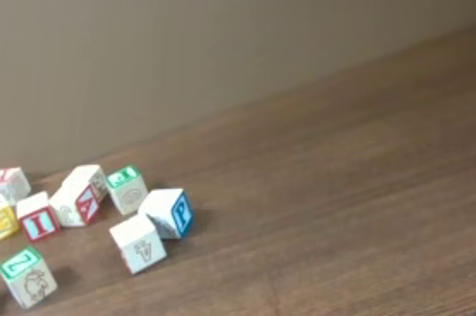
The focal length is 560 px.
If a robot that mixes up left and right were told to grab the one on the left in this view, which of the baseball cube located at (24, 272) or the green-and-white cube located at (124, 181) would it grab?
The green-and-white cube
Poking the baseball cube located at (24, 272) so it drifts toward the green-and-white cube located at (124, 181): right or left side, as the camera sees it?
Left
